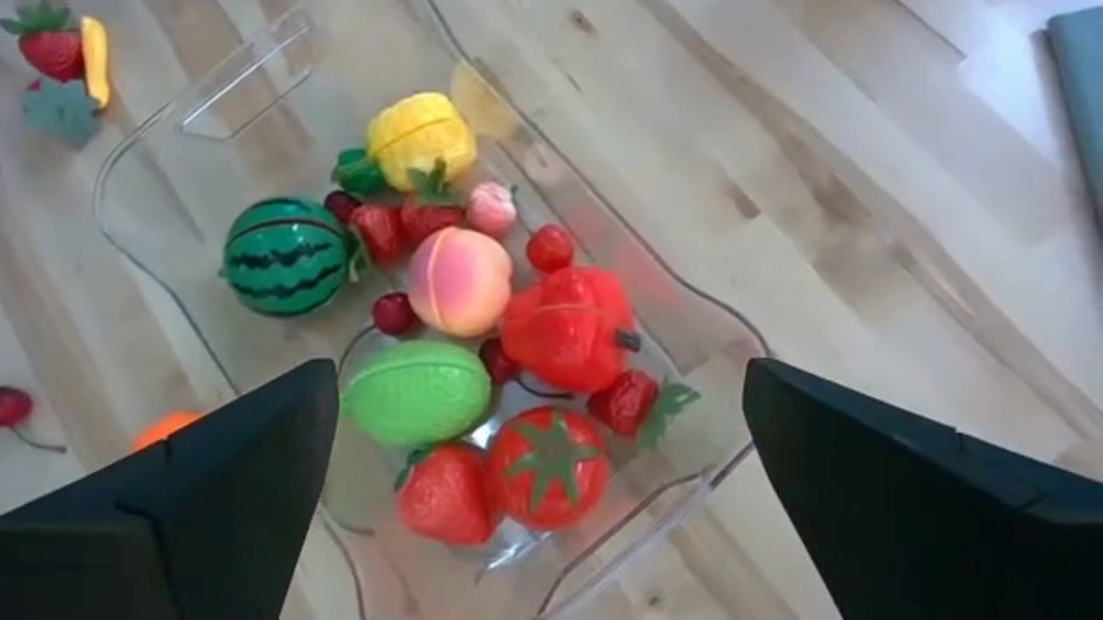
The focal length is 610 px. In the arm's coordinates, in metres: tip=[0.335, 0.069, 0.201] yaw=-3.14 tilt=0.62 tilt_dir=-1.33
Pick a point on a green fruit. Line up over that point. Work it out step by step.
Green fruit: at (414, 392)
Spot straight below the gripper: (589, 414)
Error right in the image ≈ -0.078 m
Error up in the image ≈ 0.009 m
Image right, in the arm's axes = (cos(yaw), sin(yaw)) = (cos(-3.14), sin(-3.14)) = (-1.000, -0.002)
Image up, in the arm's axes = (-sin(yaw), cos(yaw)) = (0.002, -1.000)
Move = error right × image right + error up × image up = -0.078 × (-1.000, -0.002) + 0.009 × (0.002, -1.000) = (0.078, -0.009) m
Goal = tip + move = (0.335, 0.069) + (0.078, -0.009) = (0.413, 0.060) m
Length of the move = √(0.078² + (-0.009)²) = 0.079 m
Lined up before the move (within 0.02 m)? 0.079 ≥ 0.02, so no
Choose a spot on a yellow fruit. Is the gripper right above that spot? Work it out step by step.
Yellow fruit: at (420, 139)
Spot straight below the gripper: (589, 414)
Error right in the image ≈ -0.080 m
Error up in the image ≈ 0.135 m
Image right, in the arm's axes = (cos(yaw), sin(yaw)) = (cos(-3.14), sin(-3.14)) = (-1.000, -0.002)
Image up, in the arm's axes = (-sin(yaw), cos(yaw)) = (0.002, -1.000)
Move = error right × image right + error up × image up = -0.080 × (-1.000, -0.002) + 0.135 × (0.002, -1.000) = (0.080, -0.135) m
Goal = tip + move = (0.335, 0.069) + (0.080, -0.135) = (0.415, -0.066) m
Length of the move = √(0.080² + (-0.135)²) = 0.157 m
Lined up (within 0.02 m)? 0.157 ≥ 0.02, so no
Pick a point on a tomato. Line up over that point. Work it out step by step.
Tomato: at (545, 467)
Spot straight below the gripper: (589, 414)
Error right in the image ≈ -0.018 m
Error up in the image ≈ -0.023 m
Image right, in the arm's axes = (cos(yaw), sin(yaw)) = (cos(-3.14), sin(-3.14)) = (-1.000, -0.002)
Image up, in the arm's axes = (-sin(yaw), cos(yaw)) = (0.002, -1.000)
Move = error right × image right + error up × image up = -0.018 × (-1.000, -0.002) + (-0.023) × (0.002, -1.000) = (0.018, 0.023) m
Goal = tip + move = (0.335, 0.069) + (0.018, 0.023) = (0.353, 0.092) m
Length of the move = √(0.018² + 0.023²) = 0.029 m
Lined up before the move (within 0.02 m)? 0.029 ≥ 0.02, so no
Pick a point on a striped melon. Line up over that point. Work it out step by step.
Striped melon: at (283, 257)
Spot straight below the gripper: (589, 414)
Error right in the image ≈ -0.142 m
Error up in the image ≈ 0.072 m
Image right, in the arm's axes = (cos(yaw), sin(yaw)) = (cos(-3.14), sin(-3.14)) = (-1.000, -0.002)
Image up, in the arm's axes = (-sin(yaw), cos(yaw)) = (0.002, -1.000)
Move = error right × image right + error up × image up = -0.142 × (-1.000, -0.002) + 0.072 × (0.002, -1.000) = (0.142, -0.072) m
Goal = tip + move = (0.335, 0.069) + (0.142, -0.072) = (0.477, -0.003) m
Length of the move = √(0.142² + (-0.072)²) = 0.159 m
Lined up before the move (within 0.02 m)? 0.159 ≥ 0.02, so no
